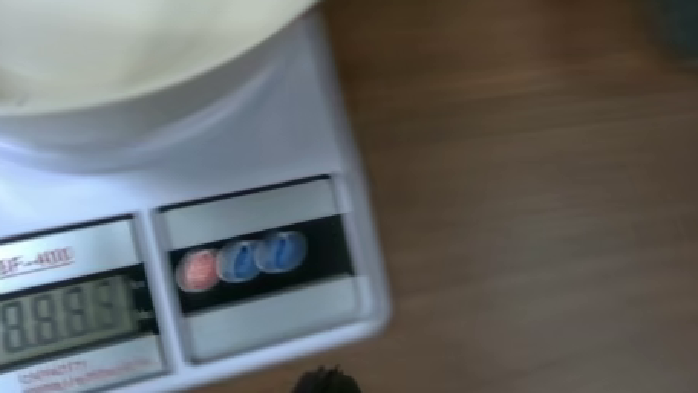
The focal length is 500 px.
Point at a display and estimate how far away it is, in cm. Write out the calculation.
Position in the image: (48, 321)
Endpoints: (40, 293), (53, 351)
Span in the image = √((53 − 40)² + (351 − 293)²) = 59 px
Physical span ≈ 1.9 cm
Depth = focal length × physical span ÷ span in the image = 500 × 1.9 ÷ 59 = 16.1 cm
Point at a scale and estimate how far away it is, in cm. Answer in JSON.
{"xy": [109, 288], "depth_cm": 16.2}
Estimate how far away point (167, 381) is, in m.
0.17
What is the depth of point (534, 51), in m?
0.24
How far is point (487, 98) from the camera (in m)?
0.23
